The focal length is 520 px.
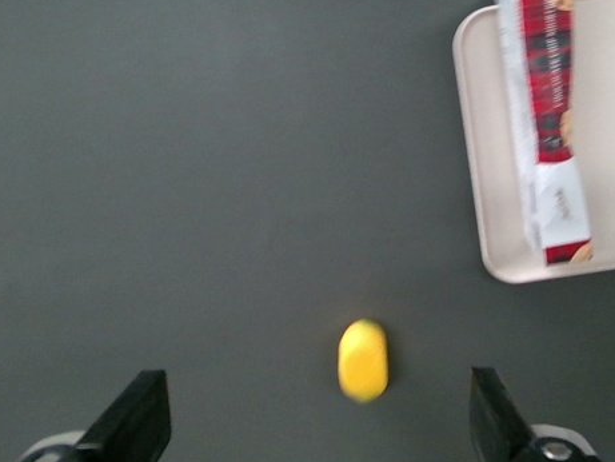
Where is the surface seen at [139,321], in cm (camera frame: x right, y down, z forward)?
(-17.5, 9.4, 56.5)

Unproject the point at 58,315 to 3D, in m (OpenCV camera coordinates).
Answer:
(-0.263, 0.089, 0.577)

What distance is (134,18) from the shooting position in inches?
19.25

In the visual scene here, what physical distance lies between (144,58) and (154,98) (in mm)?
38

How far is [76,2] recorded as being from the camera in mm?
493

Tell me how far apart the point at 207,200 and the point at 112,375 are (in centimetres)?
22.4

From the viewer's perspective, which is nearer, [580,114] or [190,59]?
[580,114]

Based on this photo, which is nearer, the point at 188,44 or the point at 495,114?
the point at 495,114

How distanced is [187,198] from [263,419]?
0.819 ft

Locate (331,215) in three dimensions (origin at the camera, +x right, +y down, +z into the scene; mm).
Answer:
(24, -15, 508)

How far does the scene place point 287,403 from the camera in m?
0.562

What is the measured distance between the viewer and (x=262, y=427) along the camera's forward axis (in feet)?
1.879

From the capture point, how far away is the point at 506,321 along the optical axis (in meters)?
0.507

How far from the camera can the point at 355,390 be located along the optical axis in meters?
0.476

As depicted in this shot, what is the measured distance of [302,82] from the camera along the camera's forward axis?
0.481 metres

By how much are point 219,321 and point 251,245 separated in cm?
9.0

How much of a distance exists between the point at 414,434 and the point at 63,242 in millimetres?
417

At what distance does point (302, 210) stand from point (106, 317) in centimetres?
24.1

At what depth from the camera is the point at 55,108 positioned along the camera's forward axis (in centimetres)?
52.1

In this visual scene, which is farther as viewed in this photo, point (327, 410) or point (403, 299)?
point (327, 410)

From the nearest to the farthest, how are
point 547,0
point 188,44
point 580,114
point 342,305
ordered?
1. point 547,0
2. point 580,114
3. point 188,44
4. point 342,305

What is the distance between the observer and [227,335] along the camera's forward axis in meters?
0.553

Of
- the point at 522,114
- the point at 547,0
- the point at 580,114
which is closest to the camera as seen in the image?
the point at 547,0
